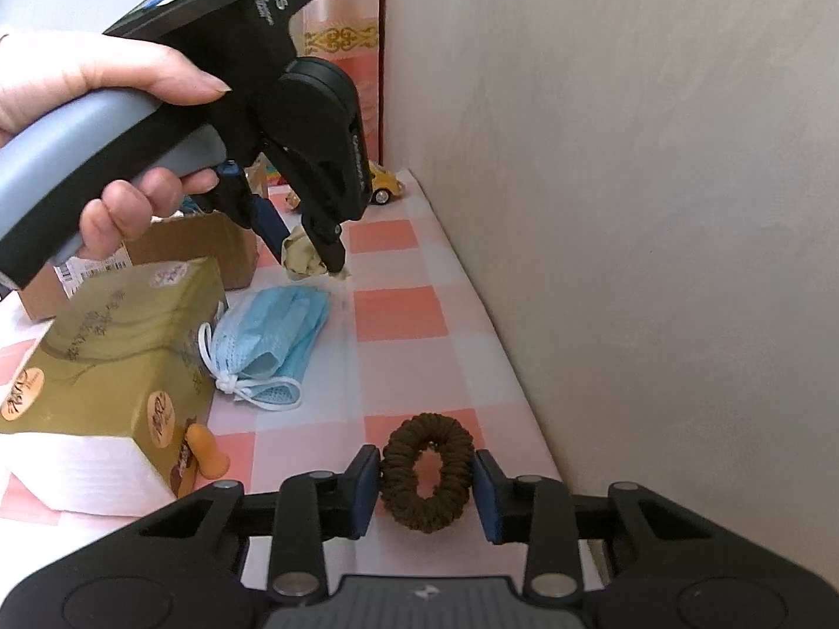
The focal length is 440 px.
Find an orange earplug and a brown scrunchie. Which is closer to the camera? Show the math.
Orange earplug: pixel (211, 458), depth ≈ 17.7 cm
Brown scrunchie: pixel (430, 429), depth ≈ 13.6 cm
Depths: 13.6 < 17.7
Closer to the camera: brown scrunchie
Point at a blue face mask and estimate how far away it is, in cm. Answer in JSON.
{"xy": [257, 355], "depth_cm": 20.2}
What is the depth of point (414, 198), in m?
0.433
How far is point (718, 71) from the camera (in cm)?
7.6
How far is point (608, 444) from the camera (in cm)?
15.8
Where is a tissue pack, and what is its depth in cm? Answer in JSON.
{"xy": [94, 419], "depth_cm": 12.8}
